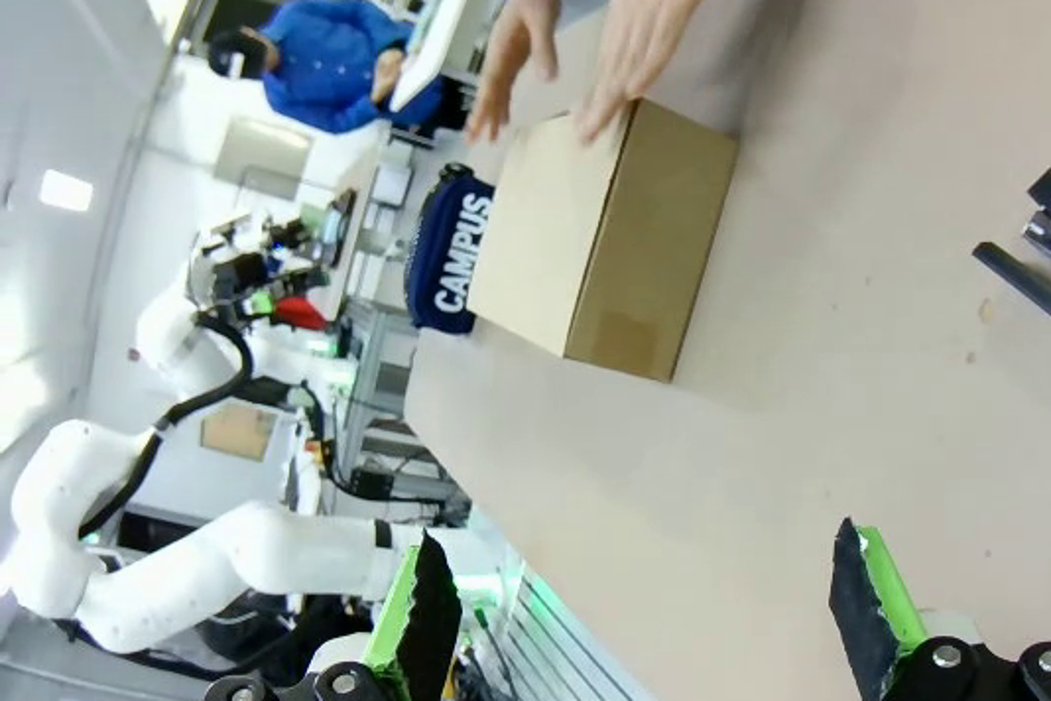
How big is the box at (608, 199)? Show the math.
Physical span ≈ 17.6 cm
Opposite edges: (564, 355), (636, 103)
Apparent span = √((636 − 564)² + (355 − 103)²) = 262 px
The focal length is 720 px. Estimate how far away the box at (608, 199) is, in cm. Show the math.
Distance = focal length × physical span ÷ apparent span = 720 × 17.6 ÷ 262 = 48.4 cm
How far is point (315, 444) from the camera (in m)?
2.37
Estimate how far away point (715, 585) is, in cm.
42.4
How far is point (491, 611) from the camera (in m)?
0.95
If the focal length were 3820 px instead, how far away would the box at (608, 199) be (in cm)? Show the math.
Distance = focal length × physical span ÷ apparent span = 3820 × 17.6 ÷ 262 = 256.6 cm
